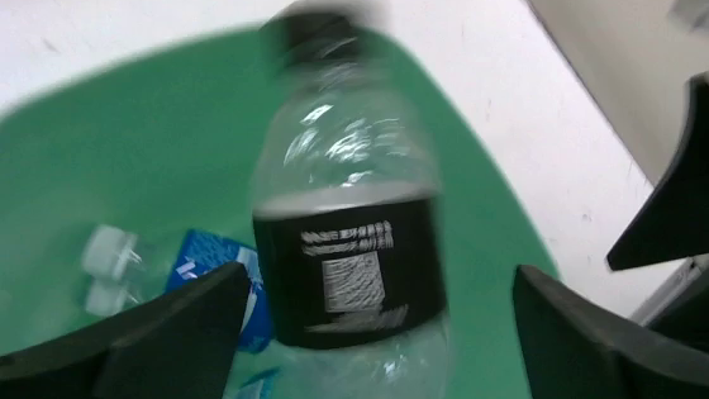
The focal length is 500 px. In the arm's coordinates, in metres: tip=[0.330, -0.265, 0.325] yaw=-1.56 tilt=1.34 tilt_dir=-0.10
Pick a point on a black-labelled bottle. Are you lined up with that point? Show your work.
Black-labelled bottle: at (348, 233)
Spot straight below the gripper: (377, 274)
Offset right in the picture ≈ -0.012 m
Offset up in the picture ≈ 0.008 m
Picture right, in the arm's axes = (cos(yaw), sin(yaw)) = (cos(-1.56), sin(-1.56)) = (0.011, -1.000)
Picture up, in the arm's axes = (-sin(yaw), cos(yaw)) = (1.000, 0.011)
Move = offset right × picture right + offset up × picture up = -0.012 × (0.011, -1.000) + 0.008 × (1.000, 0.011) = (0.008, 0.012) m
Goal = tip + move = (0.330, -0.265) + (0.008, 0.012) = (0.338, -0.253) m
Distance to move = √(0.008² + 0.012²) = 0.014 m
Lined up (within 0.02 m)? 0.014 < 0.02, so yes
